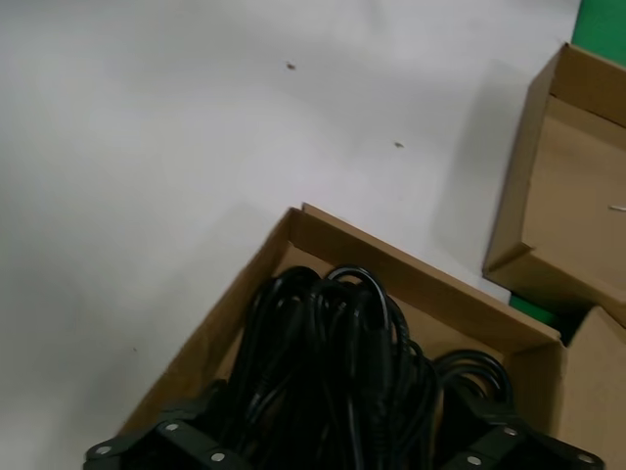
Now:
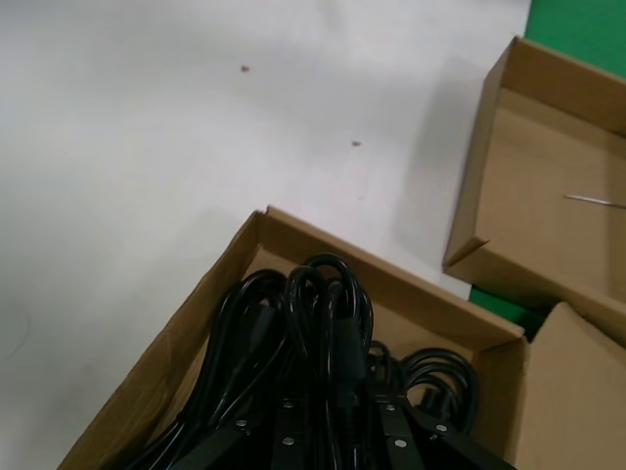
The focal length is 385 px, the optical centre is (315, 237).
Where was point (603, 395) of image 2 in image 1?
out of view
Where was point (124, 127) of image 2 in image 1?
[174, 119]
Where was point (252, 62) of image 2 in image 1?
[298, 59]
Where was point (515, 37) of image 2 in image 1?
[565, 44]
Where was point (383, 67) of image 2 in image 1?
[427, 69]
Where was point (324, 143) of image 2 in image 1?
[366, 142]
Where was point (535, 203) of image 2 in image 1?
[578, 212]
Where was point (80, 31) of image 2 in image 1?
[136, 26]
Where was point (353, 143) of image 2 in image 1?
[395, 144]
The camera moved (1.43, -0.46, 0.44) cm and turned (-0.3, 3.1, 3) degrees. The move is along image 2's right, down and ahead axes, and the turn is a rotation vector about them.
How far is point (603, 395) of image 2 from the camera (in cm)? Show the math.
In image 1: out of view, so can't triangulate
Depth by eye ≈ 24.8 cm
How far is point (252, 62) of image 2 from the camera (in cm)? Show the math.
In image 1: (298, 59)
Lens distortion: small
Without the rotation = (298, 59) rotated by (0.3, -3.1, -3) degrees = (268, 57)
Shift in x = 268 - 252 = 16 px
Pixels from centre = 268 - 315 = -47 px
Depth = (focal length * move right - pixels from centre * move ahead) / shift = (385 * 1.43 - (-47) * 0.44) / 16 = (550.55 - (-20.68)) / 16 = 571.23 / 16 = 35.7 cm
